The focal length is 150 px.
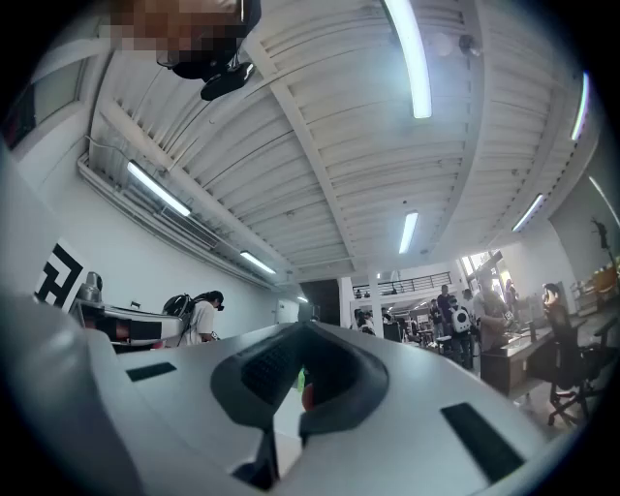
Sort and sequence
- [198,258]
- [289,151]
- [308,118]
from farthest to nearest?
1. [198,258]
2. [289,151]
3. [308,118]

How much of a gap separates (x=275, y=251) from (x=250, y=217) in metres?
1.102

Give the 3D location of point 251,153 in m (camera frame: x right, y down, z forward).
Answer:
(-0.624, -1.090, 1.407)

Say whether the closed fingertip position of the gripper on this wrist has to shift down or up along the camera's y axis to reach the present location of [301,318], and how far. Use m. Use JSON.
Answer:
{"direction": "down", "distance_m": 1.866}

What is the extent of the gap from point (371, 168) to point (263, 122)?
1.268 meters

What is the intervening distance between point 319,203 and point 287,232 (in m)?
0.916

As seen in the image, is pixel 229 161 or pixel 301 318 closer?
pixel 229 161

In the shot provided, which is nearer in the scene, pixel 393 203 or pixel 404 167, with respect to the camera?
pixel 404 167

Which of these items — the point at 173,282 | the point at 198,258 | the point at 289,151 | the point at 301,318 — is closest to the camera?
the point at 289,151

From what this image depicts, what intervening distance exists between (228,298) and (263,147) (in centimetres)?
355.6

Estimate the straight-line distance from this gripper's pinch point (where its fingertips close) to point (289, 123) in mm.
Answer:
1655

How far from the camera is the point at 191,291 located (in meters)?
2.603

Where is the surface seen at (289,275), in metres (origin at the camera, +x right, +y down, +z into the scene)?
(-0.551, 0.778, 4.451)

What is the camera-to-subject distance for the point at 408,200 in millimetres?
1832

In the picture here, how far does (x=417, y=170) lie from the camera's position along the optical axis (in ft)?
4.649

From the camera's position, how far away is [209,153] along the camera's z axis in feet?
4.428

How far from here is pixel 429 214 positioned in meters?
2.013

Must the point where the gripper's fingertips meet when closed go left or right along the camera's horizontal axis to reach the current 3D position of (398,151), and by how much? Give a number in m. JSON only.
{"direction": "right", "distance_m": 1.017}

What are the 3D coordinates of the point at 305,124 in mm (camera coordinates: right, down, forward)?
(-13, -1185, 1122)

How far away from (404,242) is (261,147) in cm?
254.3

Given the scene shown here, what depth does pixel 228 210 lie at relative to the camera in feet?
7.182

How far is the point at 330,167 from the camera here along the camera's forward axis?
155.1 centimetres

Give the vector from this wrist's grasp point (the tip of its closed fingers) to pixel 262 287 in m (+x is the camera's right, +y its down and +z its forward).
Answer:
(-1.528, 1.204, 4.689)

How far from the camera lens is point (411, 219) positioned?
1758mm

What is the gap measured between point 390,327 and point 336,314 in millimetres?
1609

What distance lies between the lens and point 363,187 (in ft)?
5.755

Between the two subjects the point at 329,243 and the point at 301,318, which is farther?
the point at 301,318
